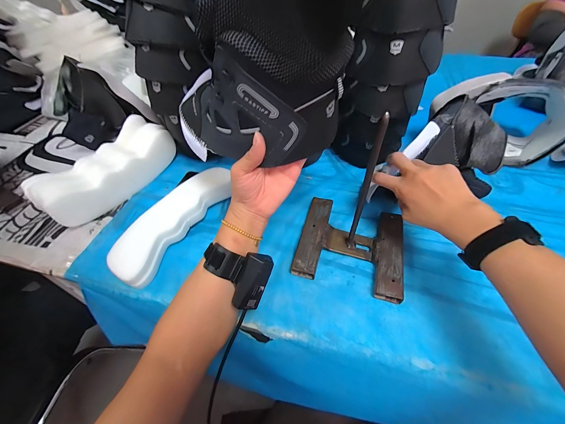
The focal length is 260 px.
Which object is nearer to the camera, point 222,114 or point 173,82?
point 222,114

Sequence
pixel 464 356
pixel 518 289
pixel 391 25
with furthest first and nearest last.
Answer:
pixel 391 25 > pixel 464 356 > pixel 518 289

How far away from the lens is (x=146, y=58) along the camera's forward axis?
1.470ft

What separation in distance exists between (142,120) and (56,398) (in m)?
0.710

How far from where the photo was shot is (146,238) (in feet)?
1.395

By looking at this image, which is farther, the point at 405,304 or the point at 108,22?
the point at 108,22

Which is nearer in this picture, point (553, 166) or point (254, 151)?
point (254, 151)

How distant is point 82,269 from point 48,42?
2.899 feet

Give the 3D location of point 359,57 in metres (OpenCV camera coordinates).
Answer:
(0.128, -0.255, 0.430)

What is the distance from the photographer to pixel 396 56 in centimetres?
39.7

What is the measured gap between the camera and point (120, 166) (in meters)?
0.519

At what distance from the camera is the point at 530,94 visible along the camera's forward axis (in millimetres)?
568

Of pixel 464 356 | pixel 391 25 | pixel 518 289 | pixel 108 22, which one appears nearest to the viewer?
pixel 518 289

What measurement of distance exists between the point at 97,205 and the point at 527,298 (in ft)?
2.204

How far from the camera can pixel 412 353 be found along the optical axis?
341 millimetres

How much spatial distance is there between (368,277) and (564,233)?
1.219 feet

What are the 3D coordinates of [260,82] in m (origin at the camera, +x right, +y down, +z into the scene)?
(-0.021, -0.123, 0.248)

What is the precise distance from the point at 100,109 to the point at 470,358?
2.810 ft

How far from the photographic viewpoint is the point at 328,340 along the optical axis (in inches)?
14.12

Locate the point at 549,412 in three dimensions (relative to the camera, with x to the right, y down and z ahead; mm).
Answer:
(318, 239, 311)

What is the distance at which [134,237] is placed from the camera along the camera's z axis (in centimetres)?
43.0

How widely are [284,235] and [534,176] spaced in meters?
0.564

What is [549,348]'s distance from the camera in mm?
221
